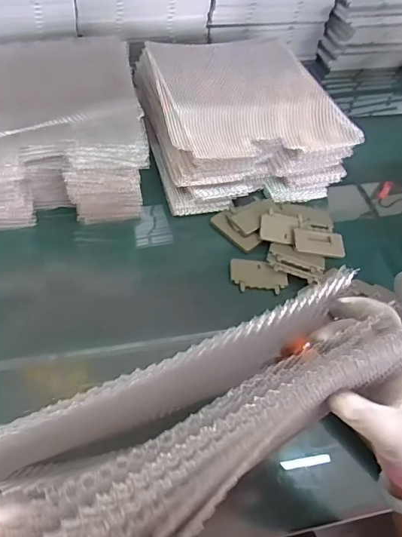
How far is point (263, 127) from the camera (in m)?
0.751
